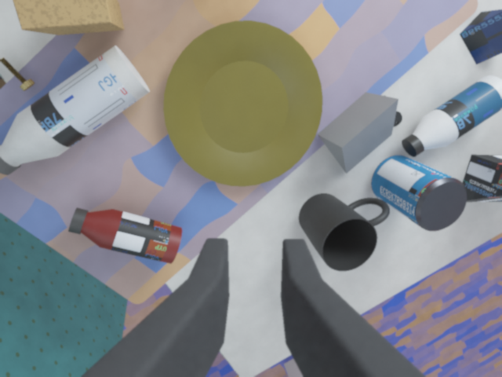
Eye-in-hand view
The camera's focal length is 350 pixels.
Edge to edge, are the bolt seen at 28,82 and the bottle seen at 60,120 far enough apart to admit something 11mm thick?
Yes
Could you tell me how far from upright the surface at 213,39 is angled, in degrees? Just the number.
78
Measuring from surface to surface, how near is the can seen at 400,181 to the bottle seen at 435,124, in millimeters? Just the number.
4
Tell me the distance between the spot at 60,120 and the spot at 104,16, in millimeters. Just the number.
121
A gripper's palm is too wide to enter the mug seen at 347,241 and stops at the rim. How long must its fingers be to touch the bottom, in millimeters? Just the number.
90
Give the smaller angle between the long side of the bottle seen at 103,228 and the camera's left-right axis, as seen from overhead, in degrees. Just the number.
24
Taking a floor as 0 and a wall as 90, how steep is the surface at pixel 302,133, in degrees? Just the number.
12
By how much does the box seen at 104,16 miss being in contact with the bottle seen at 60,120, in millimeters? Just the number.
15
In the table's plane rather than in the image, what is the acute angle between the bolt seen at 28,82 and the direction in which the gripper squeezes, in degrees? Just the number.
55
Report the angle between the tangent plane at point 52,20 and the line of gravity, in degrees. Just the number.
90
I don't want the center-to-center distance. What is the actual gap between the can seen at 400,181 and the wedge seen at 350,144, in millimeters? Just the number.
23
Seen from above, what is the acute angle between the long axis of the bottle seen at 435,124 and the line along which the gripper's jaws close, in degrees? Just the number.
31
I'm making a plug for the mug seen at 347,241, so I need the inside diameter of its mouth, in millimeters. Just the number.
75
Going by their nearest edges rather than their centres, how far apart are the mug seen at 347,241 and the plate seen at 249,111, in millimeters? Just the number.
65
